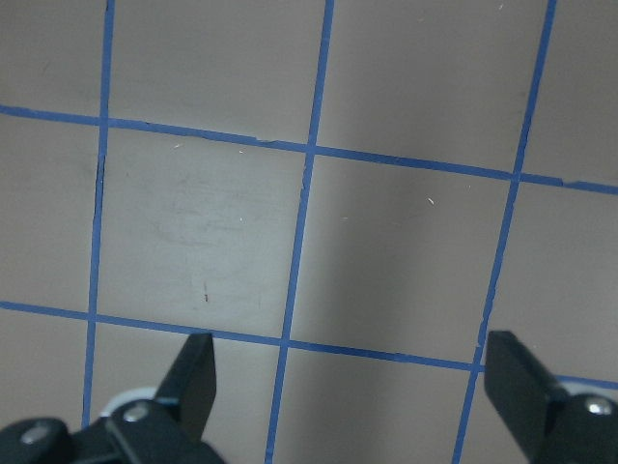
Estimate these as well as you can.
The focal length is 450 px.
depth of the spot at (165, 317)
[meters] 0.556 m.
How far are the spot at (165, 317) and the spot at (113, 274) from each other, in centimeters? 8.2 cm.
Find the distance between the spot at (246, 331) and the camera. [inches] 22.0 in.
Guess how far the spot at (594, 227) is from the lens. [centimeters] 53.3 cm.
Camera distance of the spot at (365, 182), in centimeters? 52.6 cm.
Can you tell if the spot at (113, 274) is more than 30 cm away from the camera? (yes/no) Yes.
